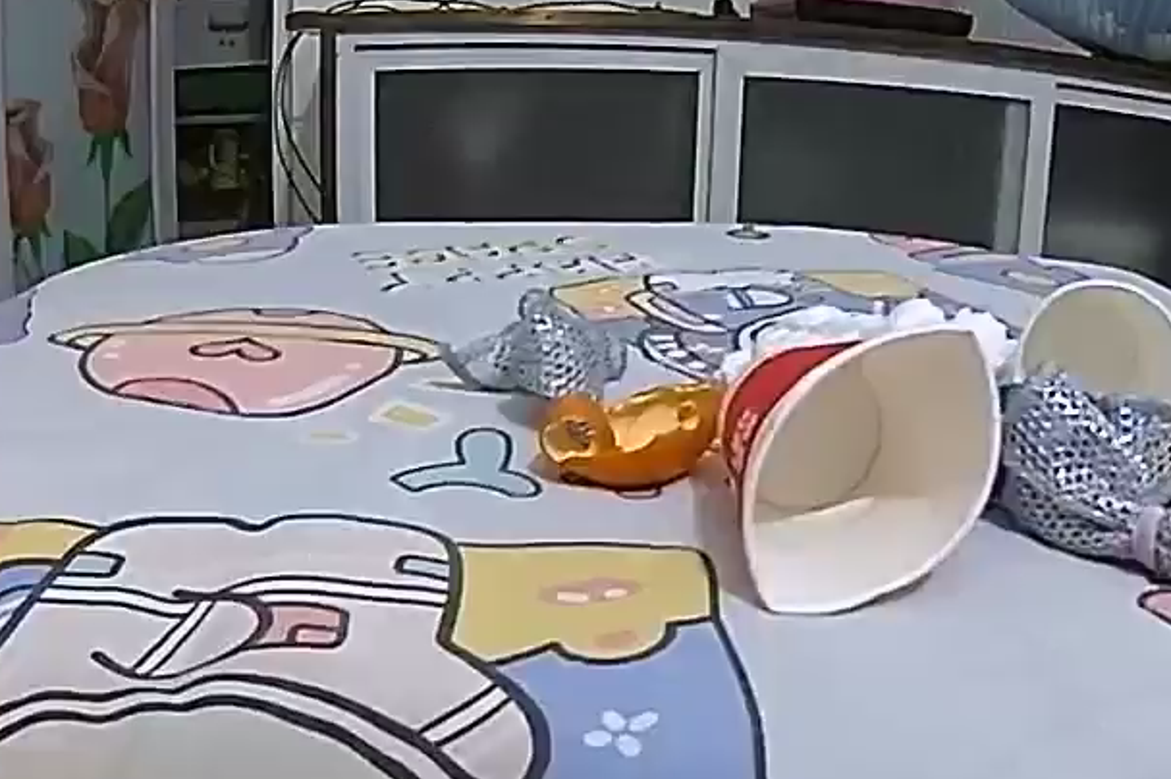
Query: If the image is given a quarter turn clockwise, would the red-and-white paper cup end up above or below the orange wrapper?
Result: below
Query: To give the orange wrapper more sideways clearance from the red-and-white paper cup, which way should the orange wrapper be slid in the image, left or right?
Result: left
